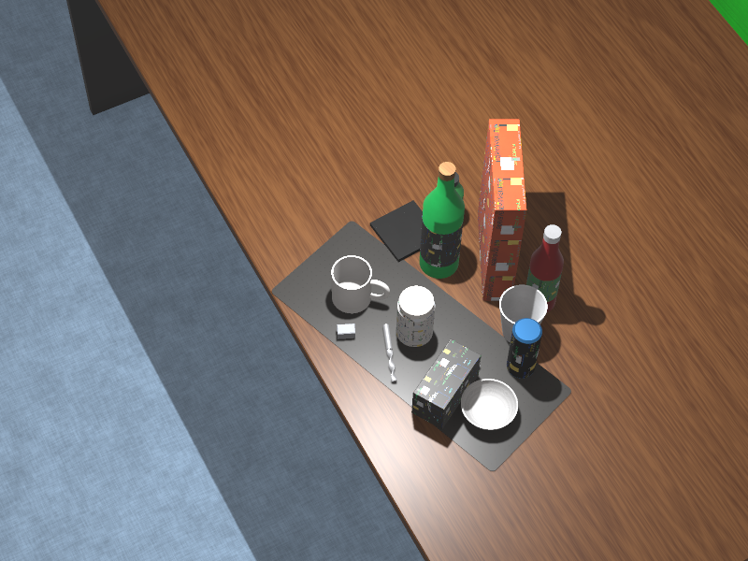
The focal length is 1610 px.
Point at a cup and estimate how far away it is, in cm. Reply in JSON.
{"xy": [521, 307], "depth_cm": 299.0}
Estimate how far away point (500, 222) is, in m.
2.816
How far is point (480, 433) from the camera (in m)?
2.886
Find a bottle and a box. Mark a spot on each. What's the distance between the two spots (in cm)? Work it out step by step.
Bottle: pixel (547, 266), depth ~ 289.7 cm
Box: pixel (445, 383), depth ~ 285.2 cm
Gap in the image plane ~ 28.0 cm
Depth gap = 289.7 - 285.2 = 4.5 cm
Total distance = sqrt(gap in the image plane**2 + depth gap**2) = sqrt(28.0**2 + 4.5**2) = 28.4 cm
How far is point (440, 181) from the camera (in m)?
2.846
